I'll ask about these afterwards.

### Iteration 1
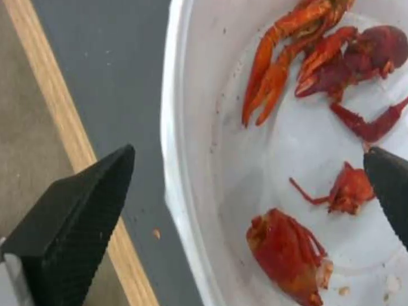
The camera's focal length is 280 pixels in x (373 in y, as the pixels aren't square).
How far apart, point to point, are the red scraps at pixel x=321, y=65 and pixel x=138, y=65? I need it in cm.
Around 12.6 cm


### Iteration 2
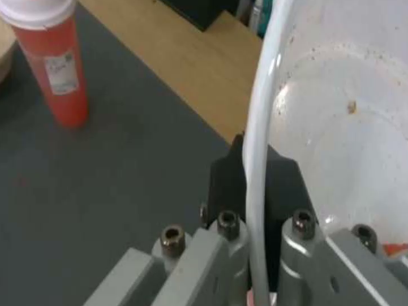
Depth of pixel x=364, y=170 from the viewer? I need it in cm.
Around 18.0 cm

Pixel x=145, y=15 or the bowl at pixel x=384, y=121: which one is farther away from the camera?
Pixel x=145, y=15

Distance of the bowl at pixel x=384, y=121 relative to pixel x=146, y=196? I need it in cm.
Around 36.7 cm


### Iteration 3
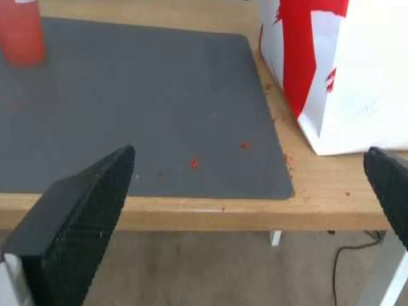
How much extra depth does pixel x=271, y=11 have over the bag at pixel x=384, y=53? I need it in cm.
Around 8.1 cm

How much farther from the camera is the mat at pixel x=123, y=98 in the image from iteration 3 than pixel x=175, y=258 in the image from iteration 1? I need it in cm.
23.0 cm

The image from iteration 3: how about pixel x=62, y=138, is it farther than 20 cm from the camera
Yes

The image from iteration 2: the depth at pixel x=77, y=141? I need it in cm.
Around 49.2 cm

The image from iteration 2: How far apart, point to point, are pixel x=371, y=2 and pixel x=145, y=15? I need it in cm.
Around 58.2 cm

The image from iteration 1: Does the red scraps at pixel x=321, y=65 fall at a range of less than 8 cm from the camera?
No

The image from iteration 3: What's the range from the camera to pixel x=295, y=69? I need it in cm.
Around 35.0 cm

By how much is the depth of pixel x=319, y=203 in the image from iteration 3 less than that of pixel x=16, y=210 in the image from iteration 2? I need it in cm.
13.6 cm

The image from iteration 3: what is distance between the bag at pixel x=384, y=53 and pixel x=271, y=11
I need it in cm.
Around 14.9 cm

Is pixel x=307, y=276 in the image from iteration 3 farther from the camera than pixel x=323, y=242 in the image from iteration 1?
Yes

